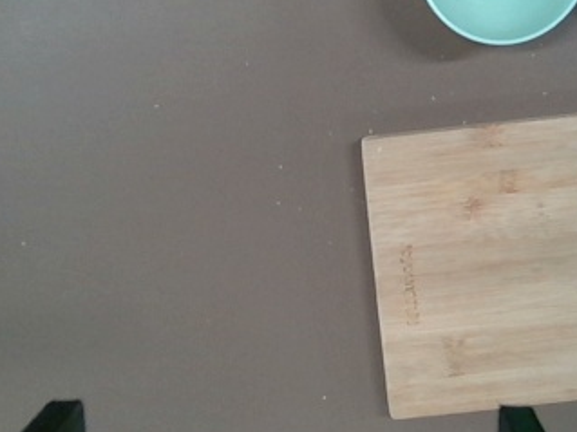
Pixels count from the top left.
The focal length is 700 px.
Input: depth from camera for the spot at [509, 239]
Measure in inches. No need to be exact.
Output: 21 inches
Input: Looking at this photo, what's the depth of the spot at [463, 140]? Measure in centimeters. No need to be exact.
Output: 53 centimeters
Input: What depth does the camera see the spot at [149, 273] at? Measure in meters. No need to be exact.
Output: 0.58 meters
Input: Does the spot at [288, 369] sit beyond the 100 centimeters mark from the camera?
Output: no
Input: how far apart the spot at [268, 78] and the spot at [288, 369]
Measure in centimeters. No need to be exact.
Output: 24 centimeters
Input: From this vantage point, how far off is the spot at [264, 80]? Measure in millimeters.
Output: 537 millimeters
